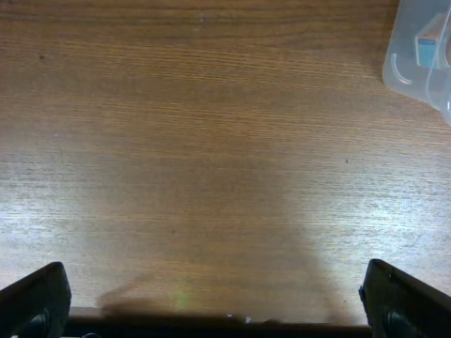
### Is the separation between the container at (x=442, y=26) and the tool tip below 9 cm?
No.

